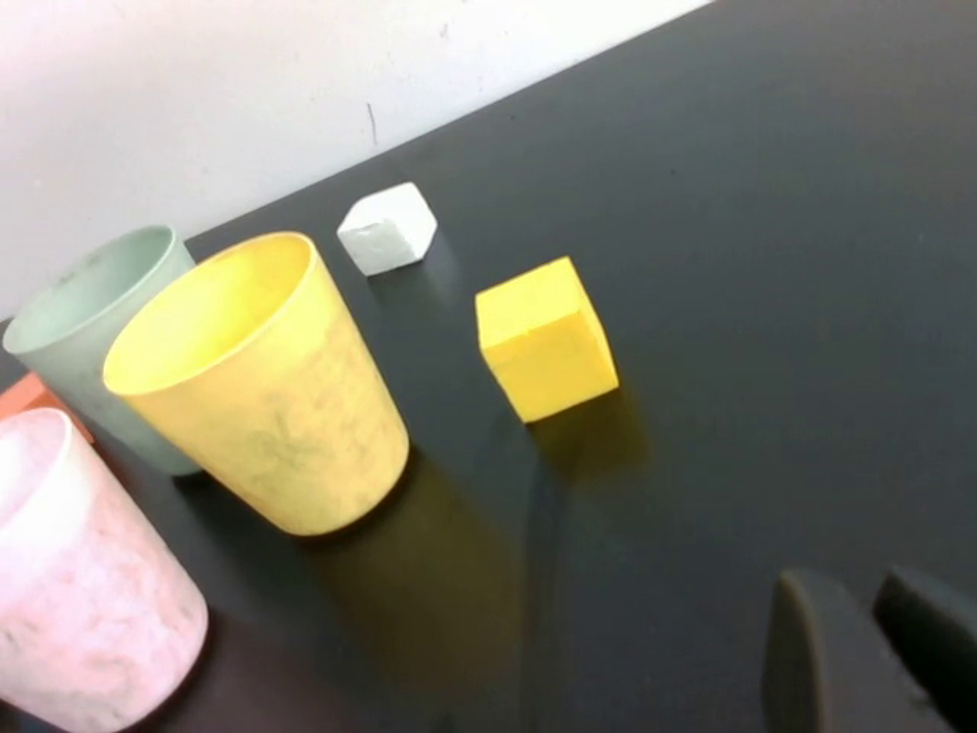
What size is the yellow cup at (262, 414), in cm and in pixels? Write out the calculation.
Actual span ≈ 10.9 cm
Opposite edges: (187, 274), (325, 531)
Apparent span = √((325 − 187)² + (531 − 274)²) = 292 px
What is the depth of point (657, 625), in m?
0.237
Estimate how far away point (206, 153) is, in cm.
62.2
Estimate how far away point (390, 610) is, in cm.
28.1
